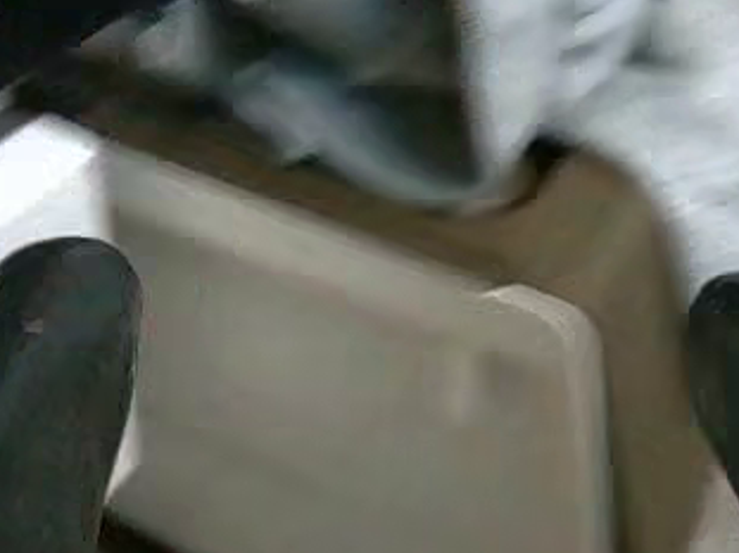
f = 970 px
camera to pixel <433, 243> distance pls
26.6 centimeters
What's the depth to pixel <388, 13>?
25.1 centimeters
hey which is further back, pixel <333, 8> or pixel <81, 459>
pixel <333, 8>
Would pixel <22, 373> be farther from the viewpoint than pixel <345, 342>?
no
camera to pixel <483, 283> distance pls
25.9 centimeters
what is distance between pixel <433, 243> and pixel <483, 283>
1.9 centimeters
